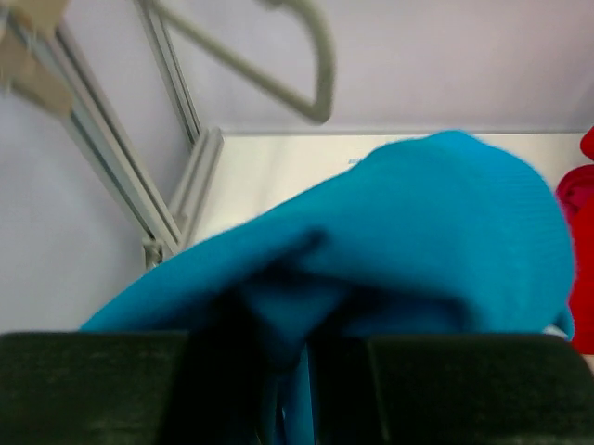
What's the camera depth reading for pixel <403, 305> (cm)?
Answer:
7.6 cm.
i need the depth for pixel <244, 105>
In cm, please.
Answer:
76.4 cm.
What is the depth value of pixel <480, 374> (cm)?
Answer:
3.2 cm.
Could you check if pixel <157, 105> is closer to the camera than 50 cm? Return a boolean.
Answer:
False
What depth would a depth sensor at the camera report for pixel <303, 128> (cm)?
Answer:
79.4 cm.
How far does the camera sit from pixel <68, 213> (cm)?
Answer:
43.7 cm.
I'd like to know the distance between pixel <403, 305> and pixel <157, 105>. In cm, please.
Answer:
69.9 cm.
